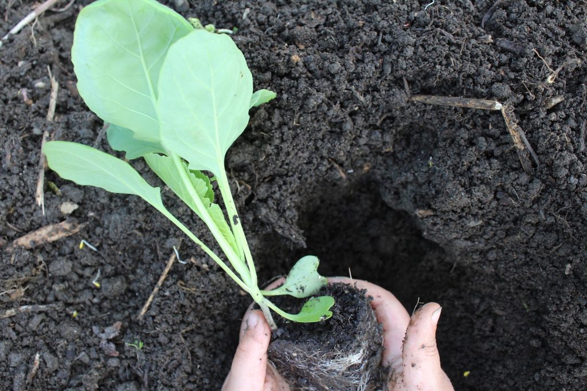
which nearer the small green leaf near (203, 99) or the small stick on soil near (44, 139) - the small green leaf
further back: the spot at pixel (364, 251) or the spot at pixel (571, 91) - the spot at pixel (364, 251)
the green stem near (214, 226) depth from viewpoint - 43.1 cm
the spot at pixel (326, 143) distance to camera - 49.2 cm
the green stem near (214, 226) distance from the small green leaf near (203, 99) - 9.0 cm
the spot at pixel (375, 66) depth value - 47.0 cm
